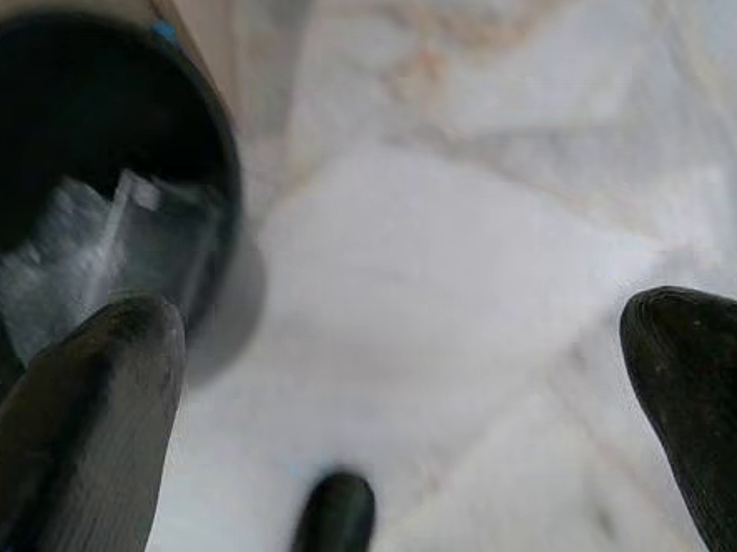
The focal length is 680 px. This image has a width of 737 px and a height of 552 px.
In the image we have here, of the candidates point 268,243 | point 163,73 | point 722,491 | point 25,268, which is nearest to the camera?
point 722,491

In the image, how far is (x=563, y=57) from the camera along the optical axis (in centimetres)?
73.6

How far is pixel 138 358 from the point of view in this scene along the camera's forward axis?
7.9cm

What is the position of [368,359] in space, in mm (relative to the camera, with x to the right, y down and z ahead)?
(-2, 84, 679)

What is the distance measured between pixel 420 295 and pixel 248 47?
0.34 m

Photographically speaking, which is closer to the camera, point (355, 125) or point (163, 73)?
point (163, 73)

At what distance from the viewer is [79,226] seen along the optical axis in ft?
2.08

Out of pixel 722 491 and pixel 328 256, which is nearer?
pixel 722 491

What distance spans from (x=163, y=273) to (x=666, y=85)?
550 mm

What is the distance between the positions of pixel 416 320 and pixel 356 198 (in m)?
0.14

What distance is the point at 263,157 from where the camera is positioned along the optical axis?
71.8 cm

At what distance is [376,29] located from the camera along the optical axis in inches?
29.68

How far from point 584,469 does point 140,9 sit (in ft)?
1.85

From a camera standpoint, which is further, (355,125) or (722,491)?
(355,125)

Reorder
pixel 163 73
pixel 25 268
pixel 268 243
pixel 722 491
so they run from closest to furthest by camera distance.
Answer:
1. pixel 722 491
2. pixel 163 73
3. pixel 25 268
4. pixel 268 243

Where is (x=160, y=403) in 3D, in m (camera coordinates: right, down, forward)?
(-0.028, 0.017, 0.088)

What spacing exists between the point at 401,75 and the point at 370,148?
92 millimetres

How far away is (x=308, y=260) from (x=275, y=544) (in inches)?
11.06

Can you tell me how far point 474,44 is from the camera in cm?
74.4

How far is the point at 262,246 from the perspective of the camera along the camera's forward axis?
0.70 meters

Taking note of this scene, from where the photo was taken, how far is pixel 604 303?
690 millimetres

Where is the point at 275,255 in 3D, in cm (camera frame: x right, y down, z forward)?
(-9.9, -2.2, 70.0)

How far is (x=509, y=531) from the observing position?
652 mm
